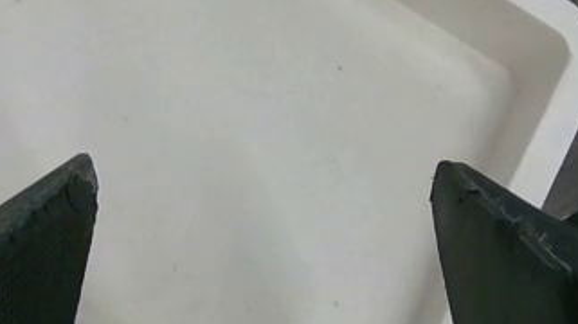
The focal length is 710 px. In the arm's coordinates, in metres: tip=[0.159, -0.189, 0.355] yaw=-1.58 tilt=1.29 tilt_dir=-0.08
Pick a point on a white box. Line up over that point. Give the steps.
White box: pixel (143, 85)
Where the gripper would land: (205, 259)
Gap right in the image: about -0.026 m
Gap up in the image: about 0.061 m
Image right, in the arm's axes = (cos(yaw), sin(yaw)) = (cos(-1.58), sin(-1.58)) = (-0.009, -1.000)
Image up, in the arm's axes = (-sin(yaw), cos(yaw)) = (1.000, -0.009)
Move = gap right * image right + gap up * image up = -0.026 * (-0.009, -1.000) + 0.061 * (1.000, -0.009) = (0.061, 0.025) m
Goal = tip + move = (0.159, -0.189) + (0.061, 0.025) = (0.220, -0.164) m
Distance to move = sqrt(0.061^2 + 0.025^2) = 0.066 m
Lined up before the move (within 0.02 m)? 0.066 >= 0.02, so no
